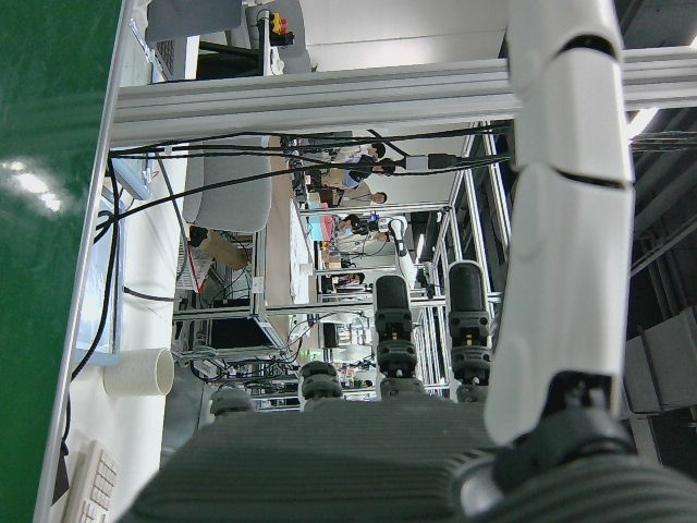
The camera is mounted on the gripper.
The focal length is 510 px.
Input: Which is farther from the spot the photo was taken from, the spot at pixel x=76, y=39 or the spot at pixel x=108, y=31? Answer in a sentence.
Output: Between the spot at pixel x=76, y=39 and the spot at pixel x=108, y=31, the greater distance from the camera belongs to the spot at pixel x=108, y=31.
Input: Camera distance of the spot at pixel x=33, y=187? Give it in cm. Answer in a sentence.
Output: The camera is separated from the spot at pixel x=33, y=187 by 27.1 cm.
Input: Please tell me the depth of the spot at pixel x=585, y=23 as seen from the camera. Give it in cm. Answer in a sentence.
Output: The range from the camera to the spot at pixel x=585, y=23 is 8.6 cm.
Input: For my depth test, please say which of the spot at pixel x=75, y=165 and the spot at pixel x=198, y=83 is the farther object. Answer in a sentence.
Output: Of the pair the spot at pixel x=75, y=165 and the spot at pixel x=198, y=83, the one farther out is the spot at pixel x=198, y=83.
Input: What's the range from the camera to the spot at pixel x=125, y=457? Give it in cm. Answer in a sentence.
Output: The z-distance from the camera to the spot at pixel x=125, y=457 is 89.5 cm.
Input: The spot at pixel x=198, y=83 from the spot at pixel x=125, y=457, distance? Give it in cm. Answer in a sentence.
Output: The distance of the spot at pixel x=198, y=83 from the spot at pixel x=125, y=457 is about 68.4 cm.
